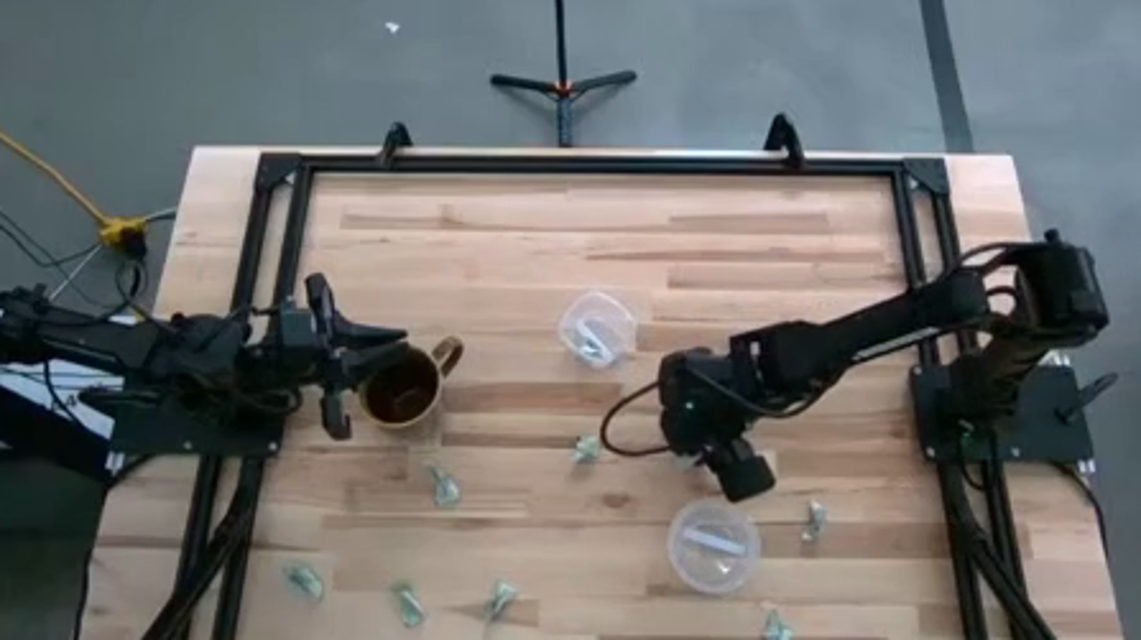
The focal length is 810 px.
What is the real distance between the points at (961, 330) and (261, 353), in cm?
68.2
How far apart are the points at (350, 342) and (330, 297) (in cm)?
7.1
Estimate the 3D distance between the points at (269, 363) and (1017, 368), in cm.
76.7
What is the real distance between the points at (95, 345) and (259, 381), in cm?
18.3
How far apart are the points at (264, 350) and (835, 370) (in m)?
0.585
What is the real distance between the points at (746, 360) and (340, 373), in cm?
42.4
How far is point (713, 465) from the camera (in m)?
0.953
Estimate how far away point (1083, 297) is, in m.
0.672
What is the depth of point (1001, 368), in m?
0.822
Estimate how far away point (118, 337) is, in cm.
86.2
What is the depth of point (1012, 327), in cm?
68.2
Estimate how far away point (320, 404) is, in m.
0.830
